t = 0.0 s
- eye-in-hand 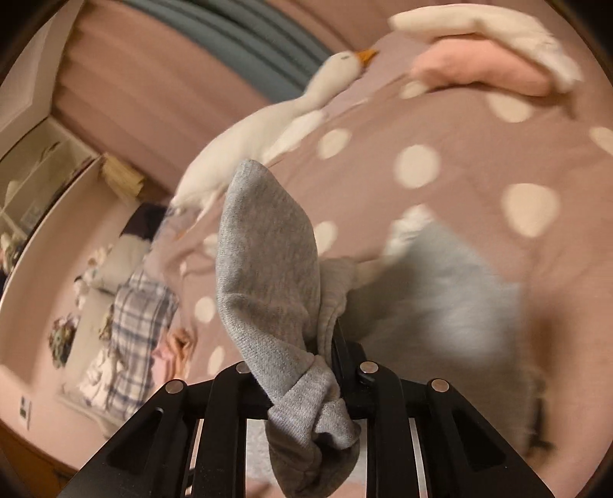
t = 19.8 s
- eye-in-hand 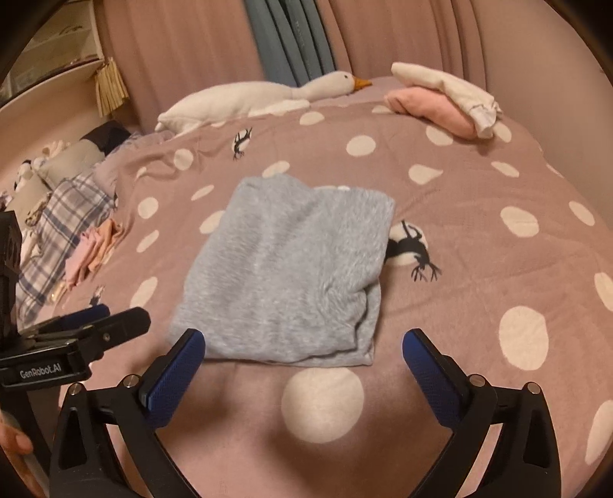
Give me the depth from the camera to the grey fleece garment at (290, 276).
The depth of the grey fleece garment at (290, 276) is 221 millimetres.
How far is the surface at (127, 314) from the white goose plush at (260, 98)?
The distance from the surface at (127, 314) to the white goose plush at (260, 98) is 817 millimetres.
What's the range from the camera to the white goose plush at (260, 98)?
From the look of it, the white goose plush at (260, 98) is 663 millimetres from the camera.
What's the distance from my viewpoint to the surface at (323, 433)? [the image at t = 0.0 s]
The surface at (323, 433) sits 62 millimetres from the camera.
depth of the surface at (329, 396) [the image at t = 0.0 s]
From where the picture was taken, the surface at (329, 396) is about 69 millimetres away.
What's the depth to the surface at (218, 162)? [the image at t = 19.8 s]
The surface at (218, 162) lies at roughly 590 millimetres from the camera.
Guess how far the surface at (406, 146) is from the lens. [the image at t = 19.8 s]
The distance between the lens and the surface at (406, 146) is 425 millimetres.
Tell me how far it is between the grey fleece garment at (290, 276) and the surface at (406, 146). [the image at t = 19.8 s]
The estimated distance from the surface at (406, 146) to the grey fleece garment at (290, 276) is 401 millimetres.
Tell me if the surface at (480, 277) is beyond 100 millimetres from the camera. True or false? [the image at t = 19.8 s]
true
